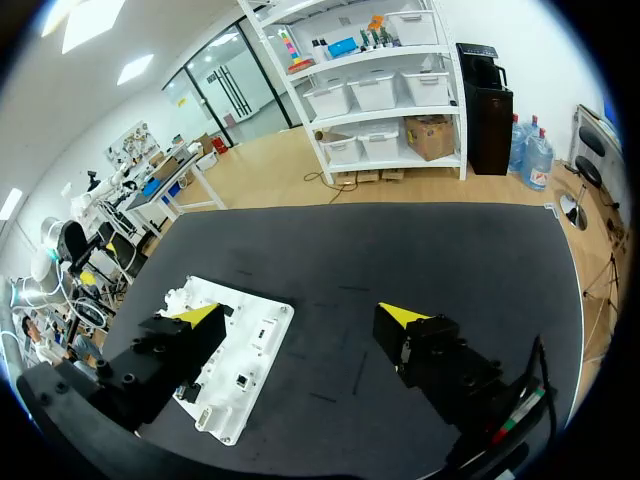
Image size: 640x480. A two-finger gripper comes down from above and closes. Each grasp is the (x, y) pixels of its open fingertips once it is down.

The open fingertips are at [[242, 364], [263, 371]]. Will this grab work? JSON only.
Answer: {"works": false, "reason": "misses"}

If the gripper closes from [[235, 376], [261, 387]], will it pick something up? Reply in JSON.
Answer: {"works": true}

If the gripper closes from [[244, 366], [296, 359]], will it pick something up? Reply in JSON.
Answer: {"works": false, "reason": "misses"}

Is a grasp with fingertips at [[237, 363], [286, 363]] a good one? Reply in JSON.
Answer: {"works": false, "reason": "misses"}

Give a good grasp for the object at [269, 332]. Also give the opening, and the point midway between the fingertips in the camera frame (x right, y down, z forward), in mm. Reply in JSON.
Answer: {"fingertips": [[245, 338], [295, 332]], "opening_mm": 84, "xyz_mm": [-58, 147, 276]}

